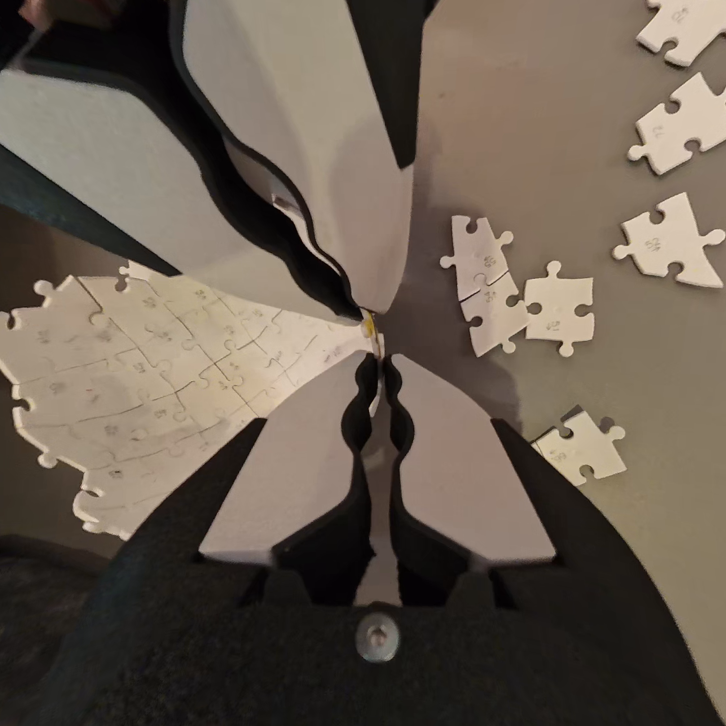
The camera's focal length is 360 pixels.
<question>Guess how far point (466, 307) is from the lens. In centimetres, please.</question>
<answer>17.3 centimeters.</answer>
<question>camera to point (684, 545) distance pls
In centimetres, please.</question>
<answer>13.4 centimeters.</answer>
<question>Farther one, point (705, 441) or point (423, 456)?</question>
<answer>Point (705, 441).</answer>
<question>Report the depth value at point (364, 379). In centimetres, please.</question>
<answer>11.4 centimeters.</answer>
<question>What's the z-distance of point (55, 358) from the camera in centimetres?</question>
<answer>15.2 centimeters.</answer>
<question>distance from point (423, 456) to point (705, 441) in centimetres?</question>
<answer>13.4 centimeters.</answer>
